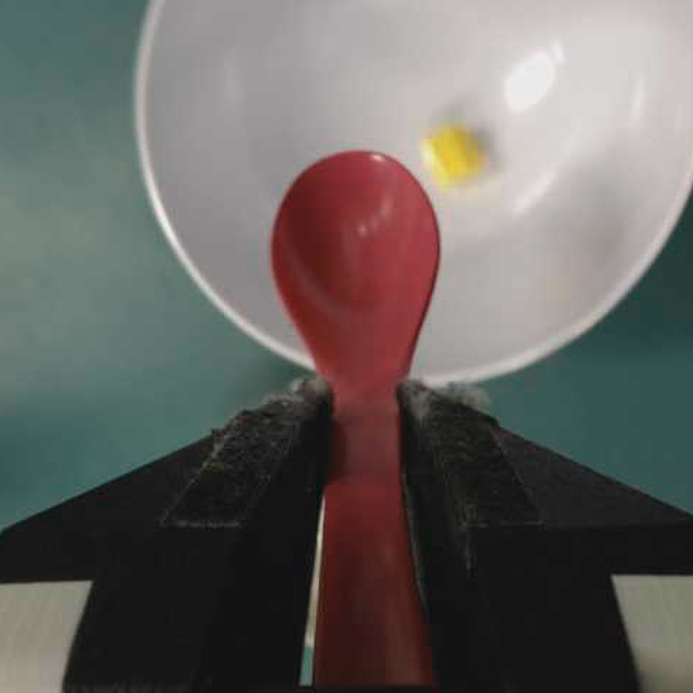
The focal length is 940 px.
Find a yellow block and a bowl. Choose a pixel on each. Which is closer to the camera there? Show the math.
Yellow block: pixel (451, 152), depth ≈ 28.5 cm
Bowl: pixel (602, 275), depth ≈ 23.8 cm
Compare the depths: 23.8 < 28.5
Answer: bowl
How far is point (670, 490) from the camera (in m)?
0.304
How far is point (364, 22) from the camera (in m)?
0.279
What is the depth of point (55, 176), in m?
0.336
